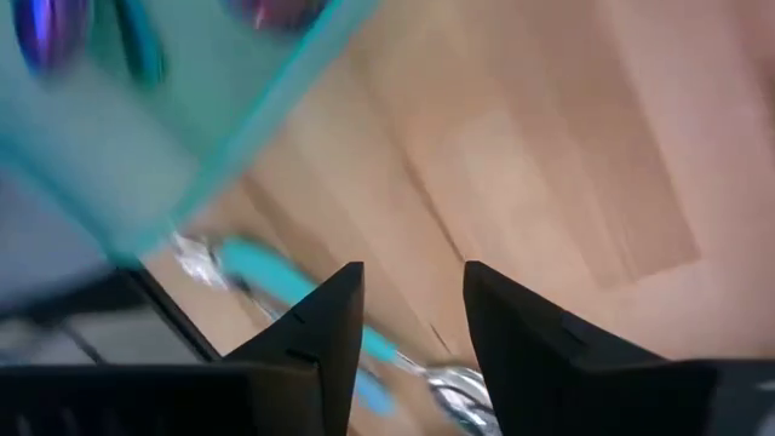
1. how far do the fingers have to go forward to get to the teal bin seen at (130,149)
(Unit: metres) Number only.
0.113
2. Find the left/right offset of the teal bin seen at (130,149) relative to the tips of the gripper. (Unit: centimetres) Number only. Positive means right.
-14.8
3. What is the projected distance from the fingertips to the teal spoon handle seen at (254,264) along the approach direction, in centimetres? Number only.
9.8
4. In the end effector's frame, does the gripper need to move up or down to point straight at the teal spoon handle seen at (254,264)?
down
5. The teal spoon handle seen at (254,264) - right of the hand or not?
no
